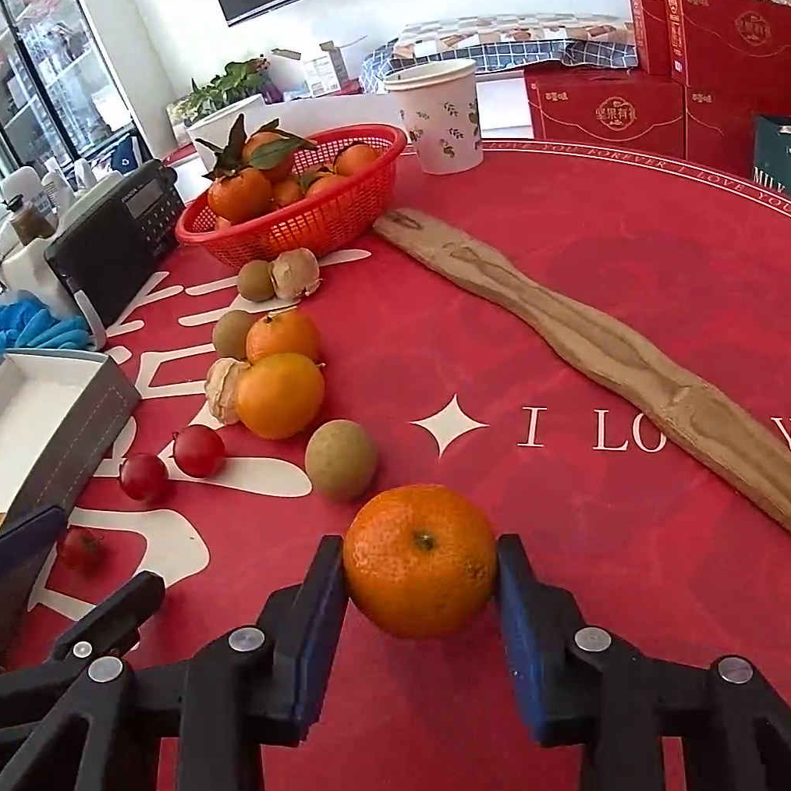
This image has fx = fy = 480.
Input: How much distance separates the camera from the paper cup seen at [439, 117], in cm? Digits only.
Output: 29.7
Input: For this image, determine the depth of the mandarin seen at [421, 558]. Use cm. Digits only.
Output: 10.3
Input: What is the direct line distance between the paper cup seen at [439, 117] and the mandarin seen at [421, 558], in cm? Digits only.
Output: 31.8
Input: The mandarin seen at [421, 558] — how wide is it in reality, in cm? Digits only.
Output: 3.5
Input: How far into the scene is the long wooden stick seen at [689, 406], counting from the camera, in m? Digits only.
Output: 0.151
